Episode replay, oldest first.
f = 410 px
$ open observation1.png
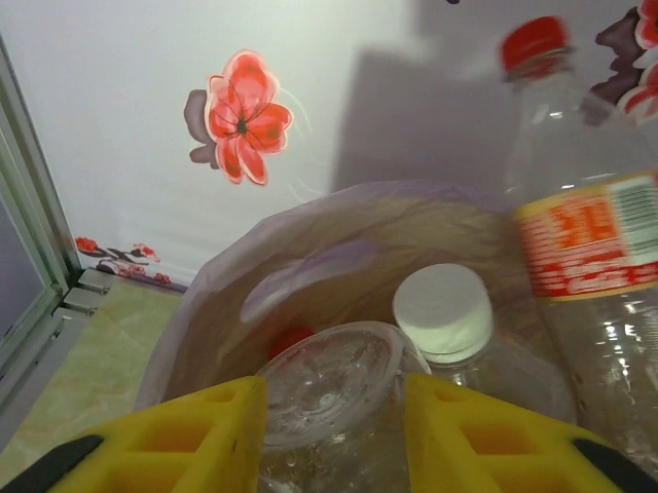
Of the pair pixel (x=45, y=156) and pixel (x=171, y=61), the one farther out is pixel (x=45, y=156).
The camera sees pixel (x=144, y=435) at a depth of 6.5cm.
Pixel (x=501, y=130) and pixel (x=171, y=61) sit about 25.5cm from each other.
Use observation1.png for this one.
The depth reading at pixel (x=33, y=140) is 36.4cm.
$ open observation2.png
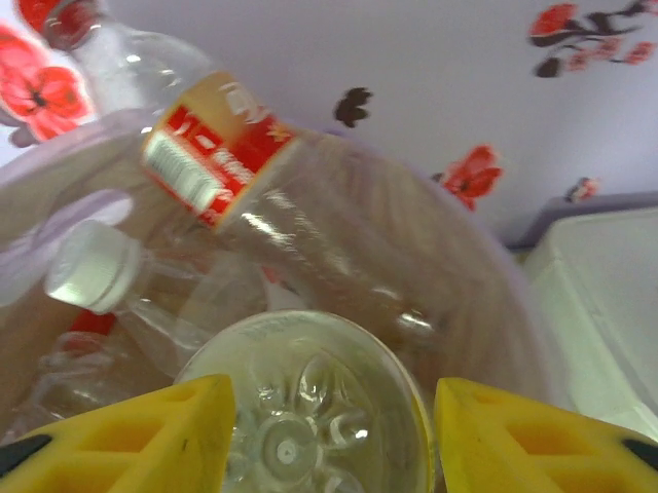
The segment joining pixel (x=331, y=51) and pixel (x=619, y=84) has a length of 27.4cm.
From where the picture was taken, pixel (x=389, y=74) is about 34.4cm away.
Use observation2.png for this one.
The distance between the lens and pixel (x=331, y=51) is 32.3cm.
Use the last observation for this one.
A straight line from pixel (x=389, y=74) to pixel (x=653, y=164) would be 34.9cm long.
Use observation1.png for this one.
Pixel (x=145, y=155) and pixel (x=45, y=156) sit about 10.5cm from each other.
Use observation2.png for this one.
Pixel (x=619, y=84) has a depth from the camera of 37.3cm.
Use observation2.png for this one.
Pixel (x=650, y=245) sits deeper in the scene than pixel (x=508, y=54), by 11.0cm.
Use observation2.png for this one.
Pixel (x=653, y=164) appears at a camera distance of 46.4cm.
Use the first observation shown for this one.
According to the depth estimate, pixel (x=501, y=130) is 30.8cm from the camera.
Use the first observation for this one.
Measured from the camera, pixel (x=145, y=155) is 36.8cm away.
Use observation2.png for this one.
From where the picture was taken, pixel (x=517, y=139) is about 41.6cm away.
